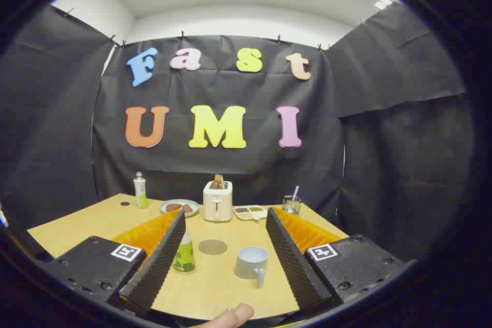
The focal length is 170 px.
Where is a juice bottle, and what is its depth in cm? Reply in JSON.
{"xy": [184, 255], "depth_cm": 26.5}
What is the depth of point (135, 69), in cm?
99.3
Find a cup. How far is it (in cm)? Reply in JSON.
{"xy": [252, 261], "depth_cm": 26.9}
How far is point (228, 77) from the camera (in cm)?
104.7
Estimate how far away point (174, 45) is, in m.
1.043
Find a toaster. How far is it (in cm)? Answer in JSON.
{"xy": [218, 201], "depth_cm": 64.8}
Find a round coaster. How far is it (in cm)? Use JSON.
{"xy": [211, 247], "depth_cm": 43.1}
